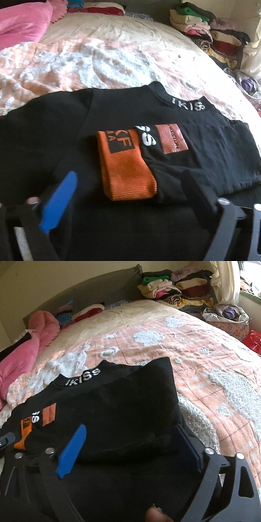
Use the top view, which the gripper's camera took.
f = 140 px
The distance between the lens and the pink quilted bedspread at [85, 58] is 31.6 centimetres.
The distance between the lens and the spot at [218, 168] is 19.4 centimetres.
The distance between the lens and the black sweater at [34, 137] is 14.0 centimetres.
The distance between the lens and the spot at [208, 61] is 67.3 centimetres.
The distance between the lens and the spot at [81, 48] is 35.3 centimetres.
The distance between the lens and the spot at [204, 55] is 73.3 centimetres.
